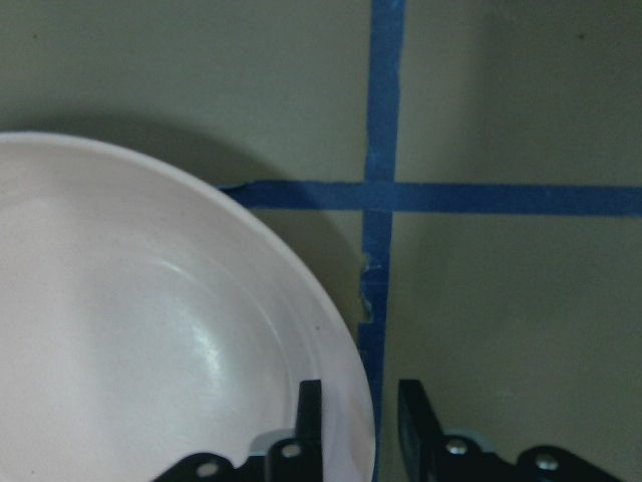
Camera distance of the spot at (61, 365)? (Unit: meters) around 0.178 meters
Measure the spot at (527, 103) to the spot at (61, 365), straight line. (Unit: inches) around 7.5 inches
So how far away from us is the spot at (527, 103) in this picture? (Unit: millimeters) around 142 millimeters
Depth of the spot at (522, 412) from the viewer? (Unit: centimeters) around 17.5 centimeters
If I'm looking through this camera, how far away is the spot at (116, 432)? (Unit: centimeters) around 18.6 centimeters
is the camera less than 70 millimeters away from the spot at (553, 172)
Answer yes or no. no
